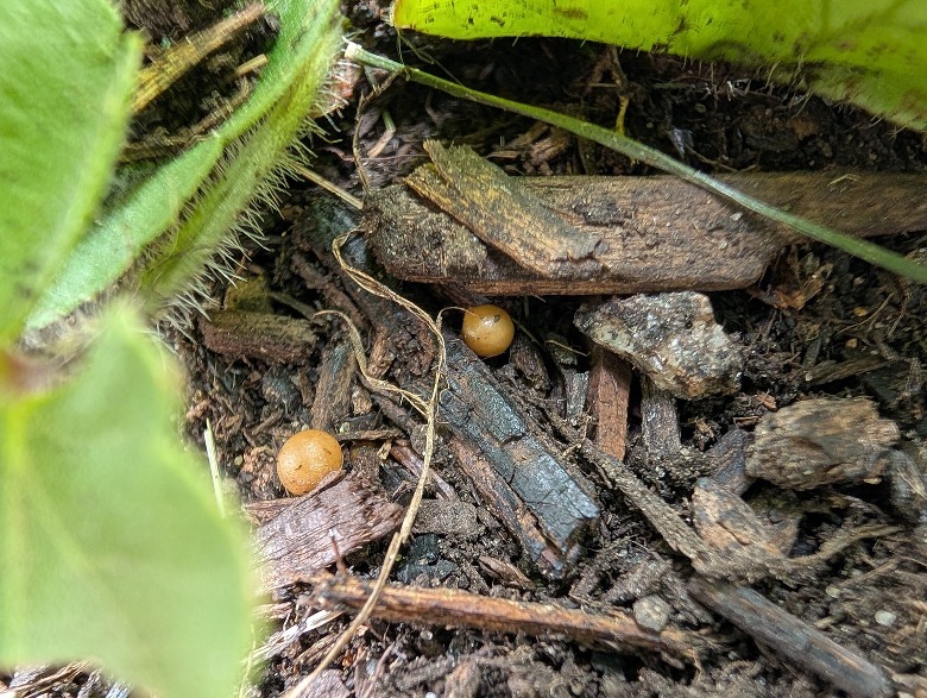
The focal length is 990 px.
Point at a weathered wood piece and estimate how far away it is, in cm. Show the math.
Location: (499, 615)
Edge pixels: (317, 590), (692, 643)
Span in pixels = sqrt((692 - 317)^2 + (643 - 590)^2) = 379 px
True span ≈ 1.9 cm
Depth = focal length * true span / span in pixels = 990 * 1.9 / 379 = 5.0 cm
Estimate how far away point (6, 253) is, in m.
0.045
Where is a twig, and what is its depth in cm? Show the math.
Location: (654, 161)
Edge pixels: (350, 42), (925, 270)
Span in pixels = sqrt((925 - 350)^2 + (270 - 42)^2) = 619 px
True span ≈ 3.7 cm
Depth = focal length * true span / span in pixels = 990 * 3.7 / 619 = 5.9 cm
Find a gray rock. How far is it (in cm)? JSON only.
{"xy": [668, 341], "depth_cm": 5.6}
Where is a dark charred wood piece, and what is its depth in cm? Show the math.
Location: (515, 466)
Edge pixels: (446, 338), (574, 557)
Span in pixels = sqrt((574 - 446)^2 + (557 - 338)^2) = 254 px
True span ≈ 1.4 cm
Depth = focal length * true span / span in pixels = 990 * 1.4 / 254 = 5.5 cm
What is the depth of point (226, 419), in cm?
6.1
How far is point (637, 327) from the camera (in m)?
0.057
